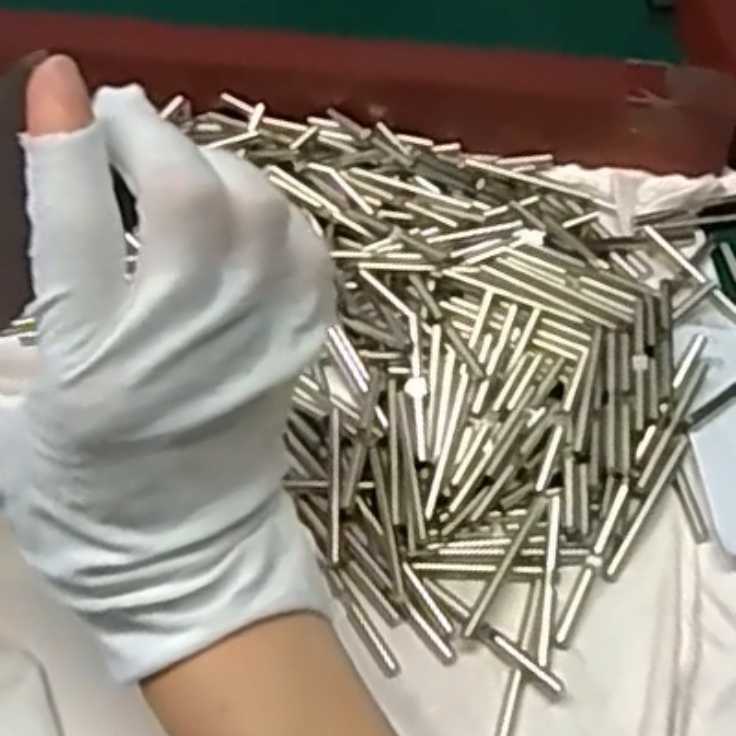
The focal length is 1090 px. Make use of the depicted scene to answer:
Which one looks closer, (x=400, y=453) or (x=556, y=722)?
(x=556, y=722)

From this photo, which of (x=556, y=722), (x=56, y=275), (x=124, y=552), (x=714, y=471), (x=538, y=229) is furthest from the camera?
(x=538, y=229)

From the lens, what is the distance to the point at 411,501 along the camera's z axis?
36.2cm

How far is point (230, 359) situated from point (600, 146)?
9.66 inches

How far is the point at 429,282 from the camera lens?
15.84 inches

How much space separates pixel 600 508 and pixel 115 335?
0.602 feet

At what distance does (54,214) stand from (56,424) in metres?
0.05

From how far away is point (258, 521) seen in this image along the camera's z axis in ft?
0.93

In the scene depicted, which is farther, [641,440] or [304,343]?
[641,440]

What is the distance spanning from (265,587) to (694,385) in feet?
0.59

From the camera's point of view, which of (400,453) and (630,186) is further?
(630,186)

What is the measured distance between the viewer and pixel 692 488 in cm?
36.5

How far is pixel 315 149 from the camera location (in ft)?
1.47

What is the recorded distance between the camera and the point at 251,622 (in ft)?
0.90

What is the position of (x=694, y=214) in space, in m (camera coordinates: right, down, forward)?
(0.133, -0.062, 0.434)

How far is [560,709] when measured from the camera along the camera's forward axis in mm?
330

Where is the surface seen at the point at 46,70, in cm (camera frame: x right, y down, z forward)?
(-7.2, -6.7, 24.1)

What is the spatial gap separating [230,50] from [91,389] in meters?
0.25

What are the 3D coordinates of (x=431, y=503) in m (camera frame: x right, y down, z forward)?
(0.021, 0.044, 0.360)

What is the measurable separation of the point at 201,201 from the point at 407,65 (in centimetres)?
22.7

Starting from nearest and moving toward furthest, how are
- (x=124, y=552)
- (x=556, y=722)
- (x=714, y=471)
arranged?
(x=124, y=552), (x=556, y=722), (x=714, y=471)

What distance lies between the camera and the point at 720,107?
41.8cm

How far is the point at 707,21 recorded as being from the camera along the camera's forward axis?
46.4 cm
